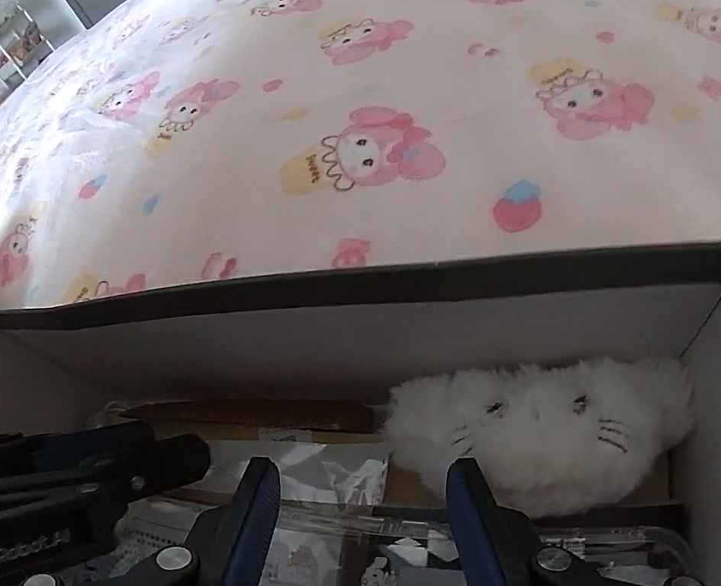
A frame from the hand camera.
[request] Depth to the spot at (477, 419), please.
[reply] 12.6 centimetres.
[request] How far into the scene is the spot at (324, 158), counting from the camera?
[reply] 29.3 centimetres.
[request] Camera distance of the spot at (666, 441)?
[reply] 11.6 centimetres.
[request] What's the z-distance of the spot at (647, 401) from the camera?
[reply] 11.3 centimetres.
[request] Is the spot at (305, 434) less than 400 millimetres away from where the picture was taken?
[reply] Yes.
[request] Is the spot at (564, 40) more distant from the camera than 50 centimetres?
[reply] No.
